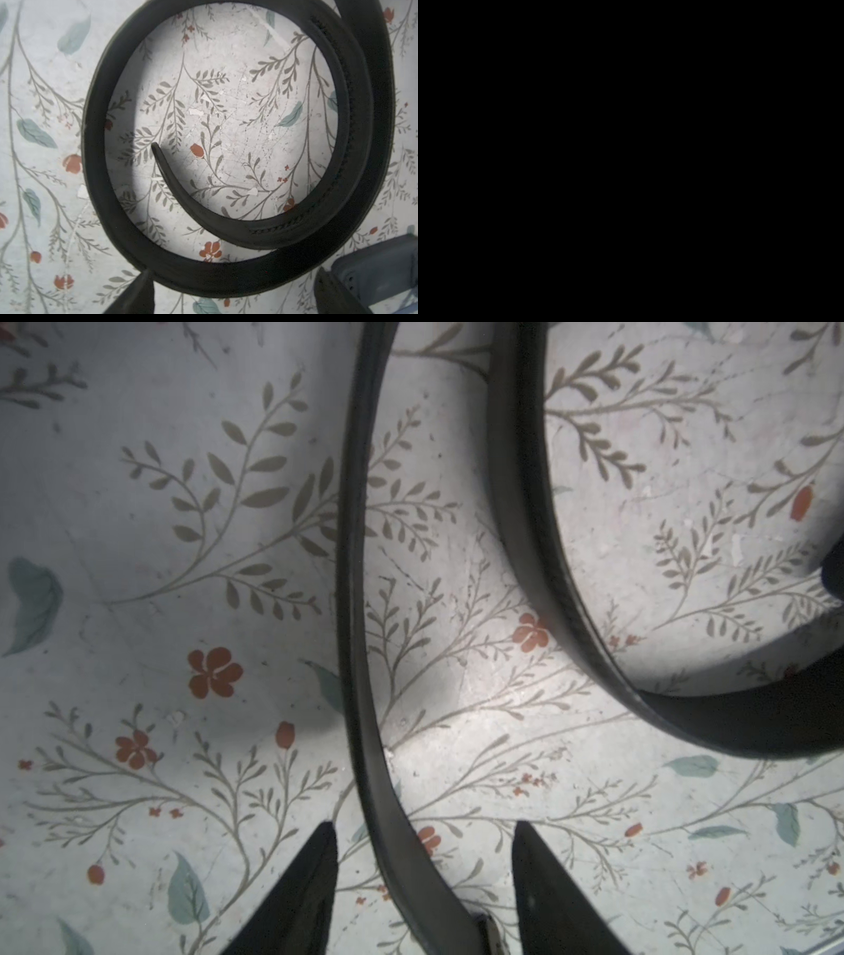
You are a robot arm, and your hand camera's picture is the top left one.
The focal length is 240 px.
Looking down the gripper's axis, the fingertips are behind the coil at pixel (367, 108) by eleven centimetres.
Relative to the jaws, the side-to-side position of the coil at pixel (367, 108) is nine centimetres to the right.
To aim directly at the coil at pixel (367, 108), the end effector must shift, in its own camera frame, up.
